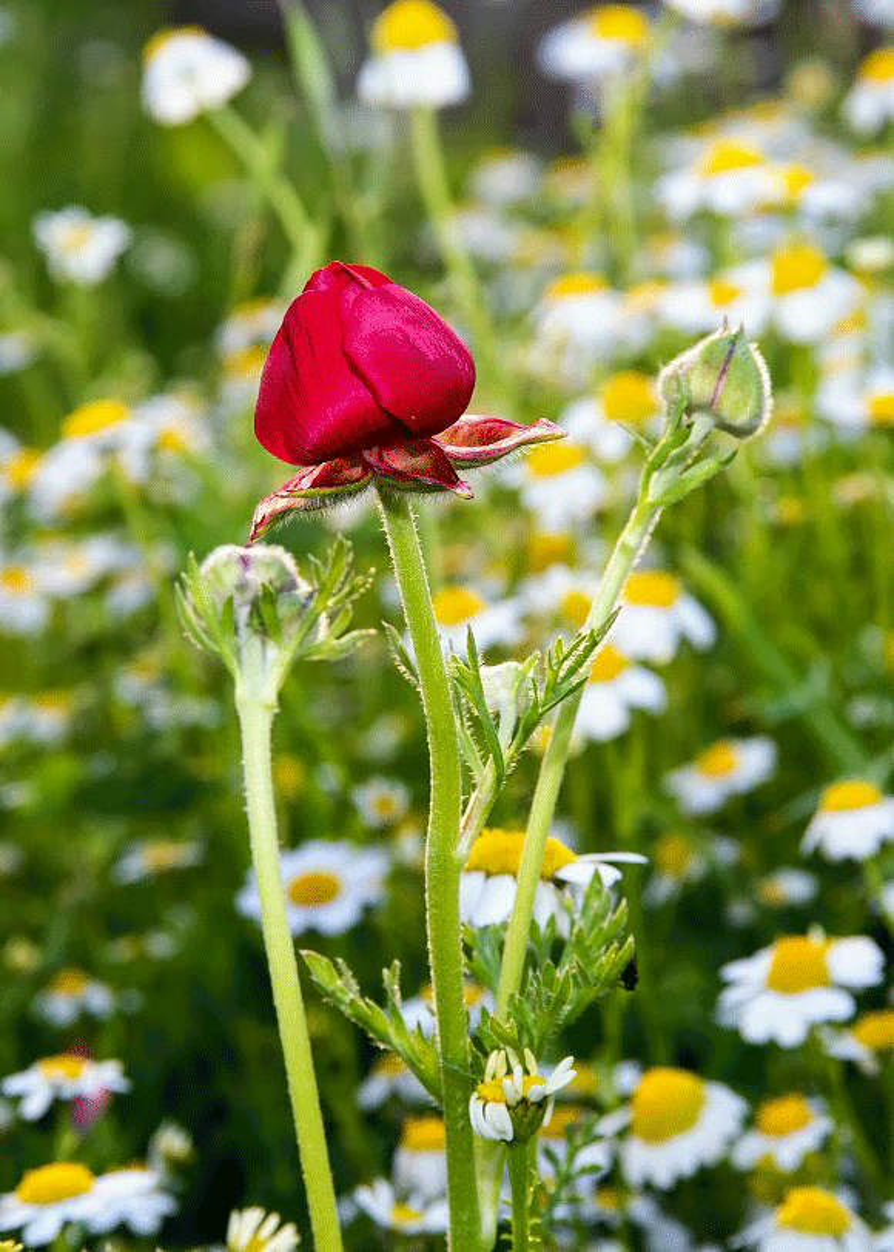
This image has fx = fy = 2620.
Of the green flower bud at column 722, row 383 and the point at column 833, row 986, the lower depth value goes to the green flower bud at column 722, row 383.
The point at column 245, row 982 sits 56.1 cm from the camera.
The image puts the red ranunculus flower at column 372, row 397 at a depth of 30.2 cm.
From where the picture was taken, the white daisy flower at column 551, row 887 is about 37.8 cm away.
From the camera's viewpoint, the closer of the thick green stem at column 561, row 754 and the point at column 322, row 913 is the thick green stem at column 561, row 754.
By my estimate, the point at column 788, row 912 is 54.5 cm from the camera.
